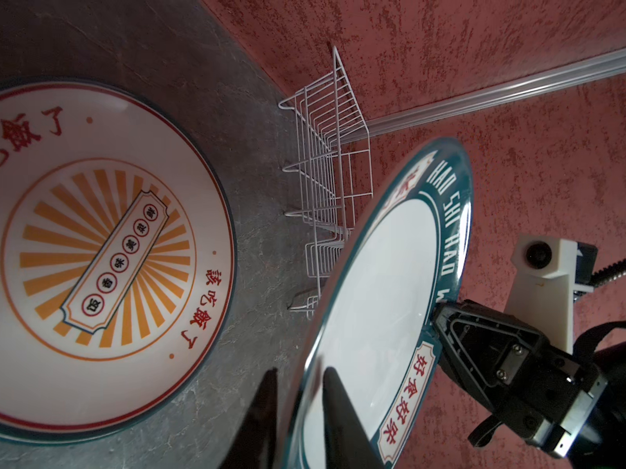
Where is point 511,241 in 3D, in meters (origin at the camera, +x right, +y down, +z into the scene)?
(0.471, 0.015, 0.652)

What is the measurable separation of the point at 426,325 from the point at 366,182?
618 millimetres

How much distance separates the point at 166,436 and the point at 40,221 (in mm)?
184

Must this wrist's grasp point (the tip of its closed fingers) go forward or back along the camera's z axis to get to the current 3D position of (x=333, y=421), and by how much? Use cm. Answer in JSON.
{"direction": "back", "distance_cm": 2.4}

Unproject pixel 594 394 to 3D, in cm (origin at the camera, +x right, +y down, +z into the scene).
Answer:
(18.4, 9.8, 18.3)

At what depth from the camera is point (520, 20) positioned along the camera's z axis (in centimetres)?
43.5

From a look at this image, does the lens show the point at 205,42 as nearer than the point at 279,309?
Yes

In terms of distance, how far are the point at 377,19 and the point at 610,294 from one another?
0.705 m

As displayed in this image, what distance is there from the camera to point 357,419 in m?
0.071

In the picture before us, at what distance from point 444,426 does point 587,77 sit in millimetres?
827

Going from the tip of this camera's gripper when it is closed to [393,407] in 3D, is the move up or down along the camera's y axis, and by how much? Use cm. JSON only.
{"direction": "down", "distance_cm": 5.5}

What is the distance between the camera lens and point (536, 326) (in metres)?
0.223

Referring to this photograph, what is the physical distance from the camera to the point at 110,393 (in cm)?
16.0

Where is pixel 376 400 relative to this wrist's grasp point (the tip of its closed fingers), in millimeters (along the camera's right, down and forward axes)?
(43, 41, 63)

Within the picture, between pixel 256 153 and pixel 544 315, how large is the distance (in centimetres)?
36.2

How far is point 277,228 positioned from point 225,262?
17.7cm

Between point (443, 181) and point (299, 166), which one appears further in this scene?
point (299, 166)

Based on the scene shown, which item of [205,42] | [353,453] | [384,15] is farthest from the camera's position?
[384,15]

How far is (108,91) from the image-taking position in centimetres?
17.2

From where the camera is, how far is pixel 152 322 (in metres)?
0.197

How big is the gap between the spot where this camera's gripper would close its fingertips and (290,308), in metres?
0.356

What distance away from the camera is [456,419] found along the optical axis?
2.252ft

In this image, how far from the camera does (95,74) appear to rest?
187 millimetres

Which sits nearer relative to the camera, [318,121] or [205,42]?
[205,42]

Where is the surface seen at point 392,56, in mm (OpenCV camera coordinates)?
(141, -300, 480)

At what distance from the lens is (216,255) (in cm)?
25.9

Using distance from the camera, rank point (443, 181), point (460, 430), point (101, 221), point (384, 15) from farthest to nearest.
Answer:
point (460, 430), point (384, 15), point (101, 221), point (443, 181)
